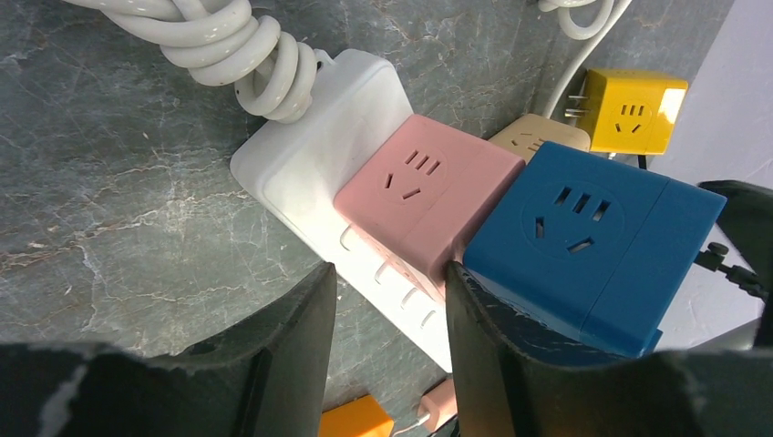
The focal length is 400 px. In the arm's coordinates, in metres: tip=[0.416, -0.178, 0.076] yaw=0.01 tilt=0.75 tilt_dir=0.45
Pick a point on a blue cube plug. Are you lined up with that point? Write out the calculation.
Blue cube plug: pixel (586, 243)
Spot straight below the gripper: (331, 225)
Gap right in the image ≈ 0.037 m
Gap up in the image ≈ 0.024 m (measured in the arm's xy plane; from this camera angle, the point appears below the landing spot)
Image right, in the arm's axes = (cos(yaw), sin(yaw)) = (cos(0.01), sin(0.01)) = (1.000, 0.010)
Image up, in the arm's axes = (-sin(yaw), cos(yaw)) = (-0.010, 1.000)
Move = gap right · image right + gap up · image up = 0.037 · (1.000, 0.010) + 0.024 · (-0.010, 1.000) = (0.037, 0.024) m
New position = tip + move = (0.416, -0.178) + (0.037, 0.024) = (0.453, -0.154) m
Length of the move = √(0.037² + 0.024²) = 0.044 m
Lined up (within 0.02 m)? 0.044 ≥ 0.02, so no
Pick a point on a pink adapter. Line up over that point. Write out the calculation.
Pink adapter: pixel (417, 200)
Spot straight below the gripper: (331, 225)
Gap right in the image ≈ 0.018 m
Gap up in the image ≈ 0.021 m
Image right, in the arm's axes = (cos(yaw), sin(yaw)) = (cos(0.01), sin(0.01)) = (1.000, 0.010)
Image up, in the arm's axes = (-sin(yaw), cos(yaw)) = (-0.010, 1.000)
Move = gap right · image right + gap up · image up = 0.018 · (1.000, 0.010) + 0.021 · (-0.010, 1.000) = (0.018, 0.021) m
New position = tip + move = (0.416, -0.178) + (0.018, 0.021) = (0.434, -0.157) m
Length of the move = √(0.018² + 0.021²) = 0.028 m
Already lined up (within 0.02 m)? 0.028 ≥ 0.02, so no
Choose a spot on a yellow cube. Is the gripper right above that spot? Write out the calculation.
Yellow cube: pixel (632, 105)
Spot straight below the gripper: (331, 225)
Gap right in the image ≈ 0.265 m
Gap up in the image ≈ 0.003 m
Image right, in the arm's axes = (cos(yaw), sin(yaw)) = (cos(0.01), sin(0.01)) = (1.000, 0.010)
Image up, in the arm's axes = (-sin(yaw), cos(yaw)) = (-0.010, 1.000)
Move = gap right · image right + gap up · image up = 0.265 · (1.000, 0.010) + 0.003 · (-0.010, 1.000) = (0.265, 0.006) m
New position = tip + move = (0.416, -0.178) + (0.265, 0.006) = (0.681, -0.172) m
Length of the move = √(0.265² + 0.006²) = 0.265 m
Lined up (within 0.02 m)? 0.265 ≥ 0.02, so no
